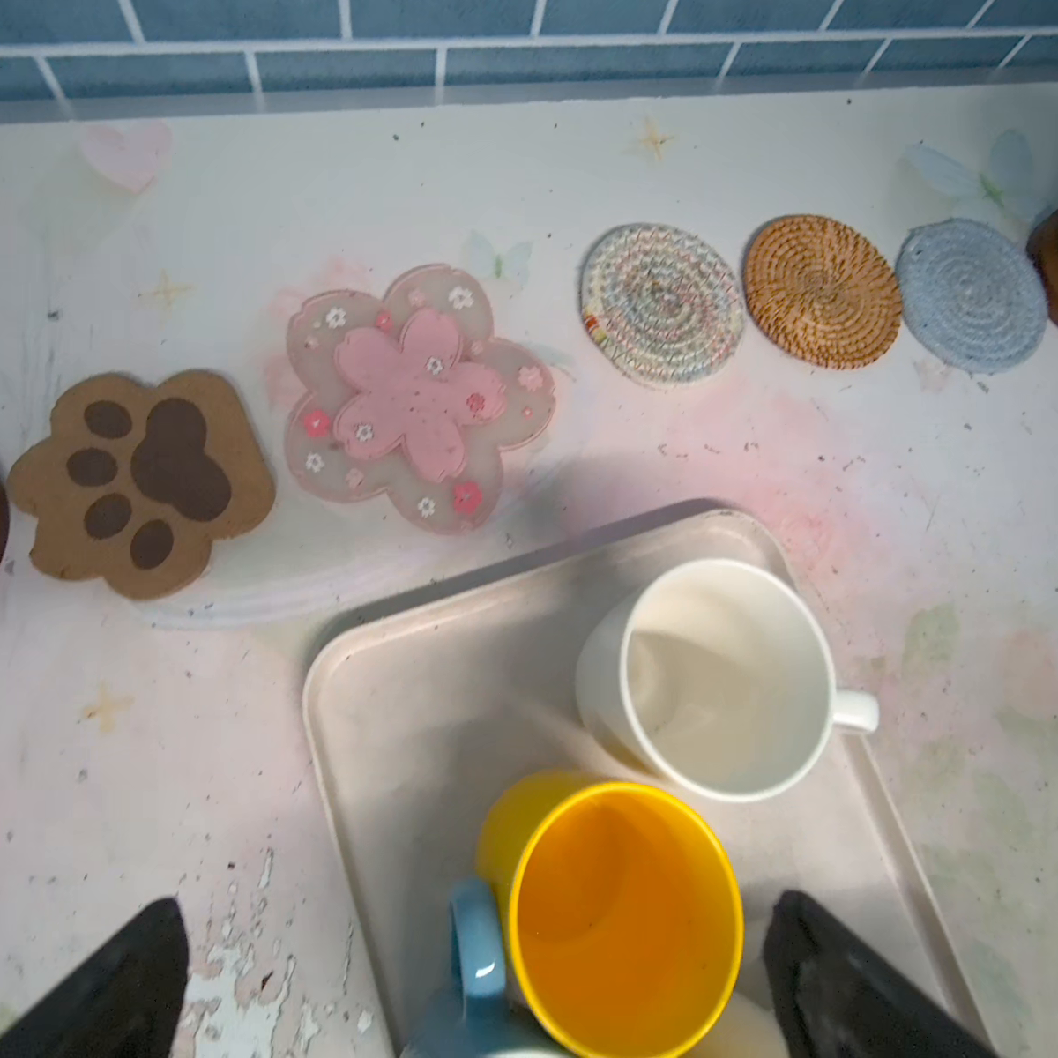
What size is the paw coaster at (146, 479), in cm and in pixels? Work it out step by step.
Physical size ≈ 11.8 cm
Edge pixels: (94, 377), (179, 587)
Size in the image = √((179 − 94)² + (587 − 377)²) = 227 px
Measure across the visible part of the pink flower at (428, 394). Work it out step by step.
Physical size ≈ 9.6 cm
Edge pixels: (336, 366), (498, 416)
Size in the image = √((498 − 336)² + (416 − 366)²) = 170 px
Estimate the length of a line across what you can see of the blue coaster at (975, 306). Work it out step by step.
Physical size ≈ 11.2 cm
Edge pixels: (958, 219), (986, 373)
Size in the image = √((986 − 958)² + (373 − 219)²) = 157 px
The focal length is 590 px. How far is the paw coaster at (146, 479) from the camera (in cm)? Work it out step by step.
Distance = focal length × physical size ÷ size in the image = 590 × 11.8 ÷ 227 = 30.7 cm
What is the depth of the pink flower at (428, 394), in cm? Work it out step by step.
Distance = focal length × physical size ÷ size in the image = 590 × 9.6 ÷ 170 = 33.3 cm
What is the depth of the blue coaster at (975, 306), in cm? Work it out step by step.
Distance = focal length × physical size ÷ size in the image = 590 × 11.2 ÷ 157 = 42.1 cm
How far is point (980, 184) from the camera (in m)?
0.437
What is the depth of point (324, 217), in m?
0.357
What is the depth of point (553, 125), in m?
0.396
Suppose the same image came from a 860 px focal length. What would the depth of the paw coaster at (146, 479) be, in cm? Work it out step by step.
Distance = focal length × physical size ÷ size in the image = 860 × 11.8 ÷ 227 = 44.7 cm
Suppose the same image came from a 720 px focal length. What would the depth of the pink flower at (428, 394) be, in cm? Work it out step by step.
Distance = focal length × physical size ÷ size in the image = 720 × 9.6 ÷ 170 = 40.7 cm
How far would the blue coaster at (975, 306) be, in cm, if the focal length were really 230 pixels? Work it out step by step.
Distance = focal length × physical size ÷ size in the image = 230 × 11.2 ÷ 157 = 16.4 cm
